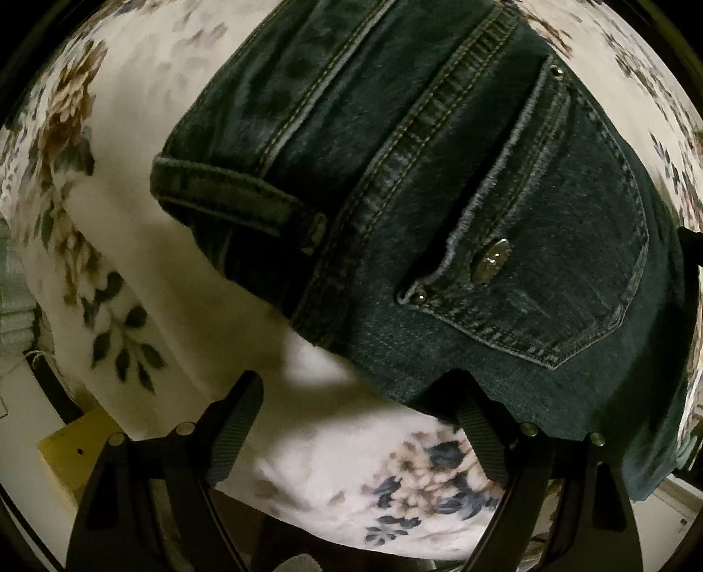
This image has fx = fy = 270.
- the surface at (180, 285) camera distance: 10 centimeters
